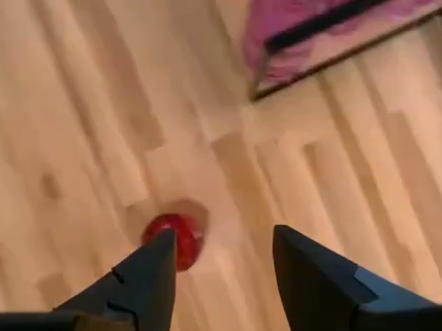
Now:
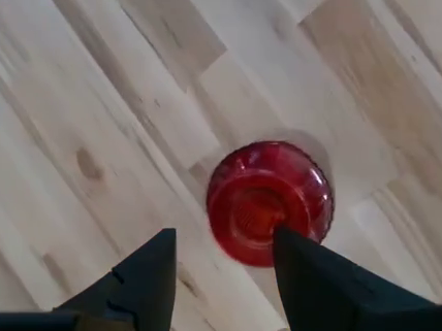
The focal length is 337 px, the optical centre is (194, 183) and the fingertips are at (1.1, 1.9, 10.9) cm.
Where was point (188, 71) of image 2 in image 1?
[140, 148]
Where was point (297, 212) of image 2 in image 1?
[187, 249]
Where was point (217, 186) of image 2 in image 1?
[153, 228]
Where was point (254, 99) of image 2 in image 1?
[175, 176]
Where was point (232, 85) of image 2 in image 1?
[165, 164]
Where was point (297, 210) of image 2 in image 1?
[187, 248]
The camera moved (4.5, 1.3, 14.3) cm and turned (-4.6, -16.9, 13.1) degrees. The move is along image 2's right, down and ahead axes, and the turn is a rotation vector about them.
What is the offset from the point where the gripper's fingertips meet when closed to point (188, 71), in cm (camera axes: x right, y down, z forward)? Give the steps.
Match in image 1: (140, 148)
Lens distortion: small
Corrected for the turn = (140, 148) rotated by (4.6, 16.9, -13.1) degrees = (230, 123)
Parallax in y = 123 - 71 = 52 px
Pixels from centre = 123 - 183 = -60 px
Depth = (focal length * move down - pixels from centre * move ahead) / parallax = (337 * 1.3 - (-60) * 14.3) / 52 = (438.1 - (-858)) / 52 = 1296.1 / 52 = 24.9 cm
Right of the camera = (x - centre x) * depth / focal length = (188 - 194) * 24.9 / 337 = -0.4 cm
Down from the camera = (y - centre y) * depth / focal length = (71 - 183) * 24.9 / 337 = -8.3 cm
From the fingertips = (right, down, depth) - fingertips = (-0.4, -8.3, 24.9) - (1.1, 1.9, 10.9) = (-1.5, -10.2, 14.0) cm
Is that point where the fingertips would close? no
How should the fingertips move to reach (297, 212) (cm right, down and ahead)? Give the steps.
Match in image 1: (187, 249)
Lens distortion: small
Corrected for the turn = (187, 249) rotated by (4.6, 16.9, -13.1) degrees = (300, 212)
Parallax in x = 300 - 297 = 3 px, too small to triangulate
Depth ≈ 11.6 cm
Right of the camera = (x - centre x) * depth / focal length = (297 - 194) * 11.6 / 337 = 3.5 cm
Down from the camera = (y - centre y) * depth / focal length = (212 - 183) * 11.6 / 337 = 1.0 cm
From the fingertips = (right, down, depth) - fingertips = (3.5, 1.0, 11.6) - (1.1, 1.9, 10.9) = (2.4, -0.9, 0.7) cm
Is that point where the fingertips would close? maybe
